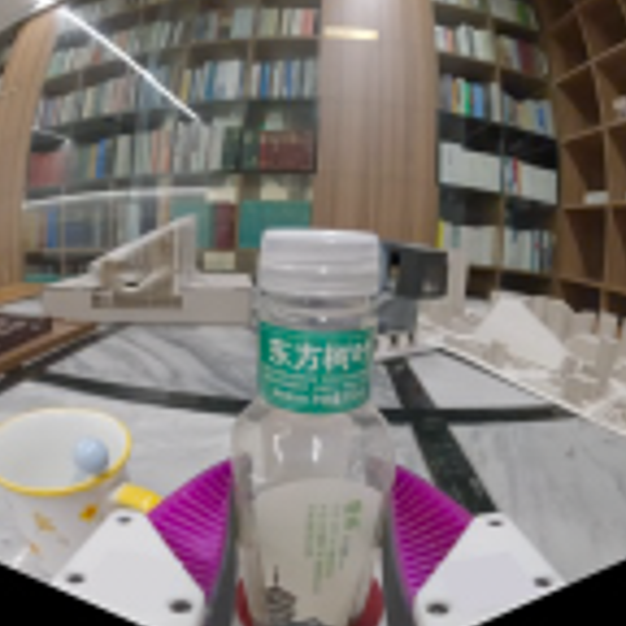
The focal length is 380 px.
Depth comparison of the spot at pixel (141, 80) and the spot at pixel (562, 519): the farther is the spot at pixel (141, 80).
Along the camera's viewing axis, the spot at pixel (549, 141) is 2.1 m out.
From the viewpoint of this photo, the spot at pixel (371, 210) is 2.2 m away.
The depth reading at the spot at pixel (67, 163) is 2.2 m.
